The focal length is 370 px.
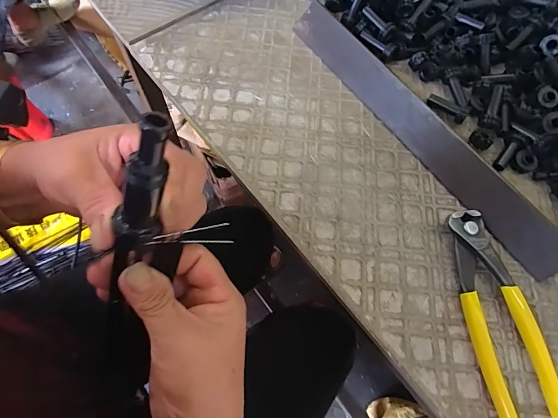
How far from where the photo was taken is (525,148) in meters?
0.326

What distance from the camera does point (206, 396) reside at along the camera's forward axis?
0.203 m

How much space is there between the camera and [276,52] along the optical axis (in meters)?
0.363

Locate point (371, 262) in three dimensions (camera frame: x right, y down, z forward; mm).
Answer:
(71, 41, 287)

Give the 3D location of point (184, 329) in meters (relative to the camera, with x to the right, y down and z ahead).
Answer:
(-0.053, 0.066, 0.206)

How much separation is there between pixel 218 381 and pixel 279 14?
35.2 centimetres

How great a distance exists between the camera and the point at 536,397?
262 mm

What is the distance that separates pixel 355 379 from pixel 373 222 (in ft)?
2.722

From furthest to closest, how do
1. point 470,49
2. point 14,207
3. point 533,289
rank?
point 470,49 → point 533,289 → point 14,207

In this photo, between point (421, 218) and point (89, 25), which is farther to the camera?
point (89, 25)

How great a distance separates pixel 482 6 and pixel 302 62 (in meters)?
0.193

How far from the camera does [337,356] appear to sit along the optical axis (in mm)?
456

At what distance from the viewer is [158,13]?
1.206 feet

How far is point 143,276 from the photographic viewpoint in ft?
0.643

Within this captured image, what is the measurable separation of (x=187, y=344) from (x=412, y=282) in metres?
0.172

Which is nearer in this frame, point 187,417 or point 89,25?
point 187,417

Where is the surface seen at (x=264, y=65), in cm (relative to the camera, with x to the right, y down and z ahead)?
(-1.5, -14.3, 35.5)

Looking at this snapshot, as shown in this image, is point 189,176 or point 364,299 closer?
point 189,176

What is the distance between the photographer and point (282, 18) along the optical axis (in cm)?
37.9

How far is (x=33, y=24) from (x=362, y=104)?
50.77 inches

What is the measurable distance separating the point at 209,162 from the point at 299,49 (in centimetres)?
60.5

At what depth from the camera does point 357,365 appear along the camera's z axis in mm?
997

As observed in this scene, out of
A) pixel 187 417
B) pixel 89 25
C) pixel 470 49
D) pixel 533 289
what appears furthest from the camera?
pixel 89 25
